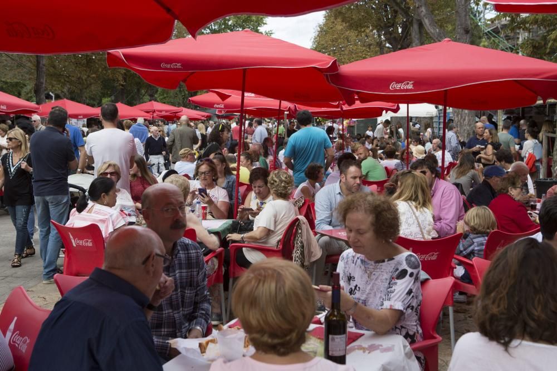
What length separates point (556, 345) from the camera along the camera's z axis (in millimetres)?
2096

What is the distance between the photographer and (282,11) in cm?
282

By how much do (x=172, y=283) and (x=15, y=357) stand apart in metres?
0.74

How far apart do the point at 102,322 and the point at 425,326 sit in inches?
76.0

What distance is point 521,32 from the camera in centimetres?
3256

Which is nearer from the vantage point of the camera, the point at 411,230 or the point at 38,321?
the point at 38,321

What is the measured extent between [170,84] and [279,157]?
7.94m

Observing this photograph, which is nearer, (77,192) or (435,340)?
(435,340)

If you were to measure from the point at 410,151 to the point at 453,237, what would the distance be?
10342 millimetres

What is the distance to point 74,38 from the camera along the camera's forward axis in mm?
3473

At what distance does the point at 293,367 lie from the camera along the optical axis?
184 cm

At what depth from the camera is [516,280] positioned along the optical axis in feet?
6.98

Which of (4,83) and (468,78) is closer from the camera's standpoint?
(468,78)

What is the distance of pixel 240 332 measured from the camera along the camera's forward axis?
7.80 feet

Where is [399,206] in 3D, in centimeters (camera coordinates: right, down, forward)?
(112, 20, 546)

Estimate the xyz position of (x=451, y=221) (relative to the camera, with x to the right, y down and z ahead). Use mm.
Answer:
(1882, 394, 6410)

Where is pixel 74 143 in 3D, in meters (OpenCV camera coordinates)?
(-3.76, -0.77, 10.88)

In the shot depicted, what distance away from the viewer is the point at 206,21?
2.97 m

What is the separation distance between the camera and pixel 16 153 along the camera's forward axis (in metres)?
8.11

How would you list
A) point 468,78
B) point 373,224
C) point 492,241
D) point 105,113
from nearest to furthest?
point 373,224 < point 492,241 < point 468,78 < point 105,113

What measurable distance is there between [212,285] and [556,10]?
3.65m

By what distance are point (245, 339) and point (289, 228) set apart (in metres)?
2.89

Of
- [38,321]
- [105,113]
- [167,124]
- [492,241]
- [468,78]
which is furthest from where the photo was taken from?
[167,124]
